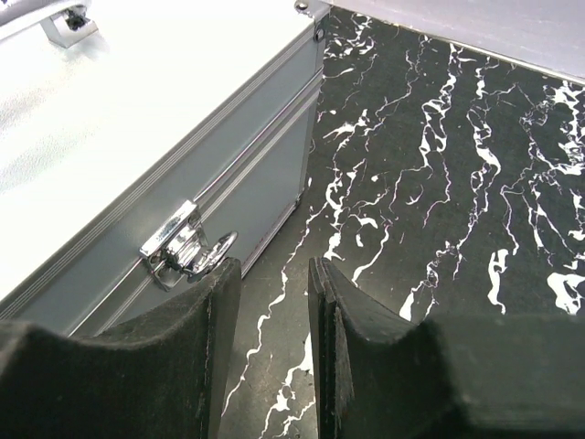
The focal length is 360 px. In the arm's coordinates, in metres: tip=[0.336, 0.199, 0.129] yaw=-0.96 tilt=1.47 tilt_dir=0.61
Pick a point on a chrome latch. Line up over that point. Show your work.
Chrome latch: pixel (177, 251)
Where the gripper would land: (272, 341)
Error right in the image ≈ -0.039 m
Error up in the image ≈ 0.003 m
Image right, in the arm's axes = (cos(yaw), sin(yaw)) = (cos(-0.96), sin(-0.96)) = (0.574, -0.819)
Image up, in the arm's axes = (-sin(yaw), cos(yaw)) = (0.819, 0.574)
Move = error right × image right + error up × image up = -0.039 × (0.574, -0.819) + 0.003 × (0.819, 0.574) = (-0.020, 0.034) m
Target = tip + move = (0.336, 0.199) + (-0.020, 0.034) = (0.316, 0.233) m
Length of the move = √((-0.020)² + 0.034²) = 0.039 m
Lined up before moving (within 0.02 m)? 0.039 ≥ 0.02, so no
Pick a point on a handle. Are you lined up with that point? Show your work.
Handle: pixel (66, 25)
Where the gripper would land: (272, 341)
Error right in the image ≈ -0.082 m
Error up in the image ≈ 0.072 m
Image right, in the arm's axes = (cos(yaw), sin(yaw)) = (cos(-0.96), sin(-0.96)) = (0.574, -0.819)
Image up, in the arm's axes = (-sin(yaw), cos(yaw)) = (0.819, 0.574)
Move = error right × image right + error up × image up = -0.082 × (0.574, -0.819) + 0.072 × (0.819, 0.574) = (0.012, 0.108) m
Target = tip + move = (0.336, 0.199) + (0.012, 0.108) = (0.348, 0.307) m
Length of the move = √(0.012² + 0.108²) = 0.109 m
Lined up (within 0.02 m)? 0.109 ≥ 0.02, so no
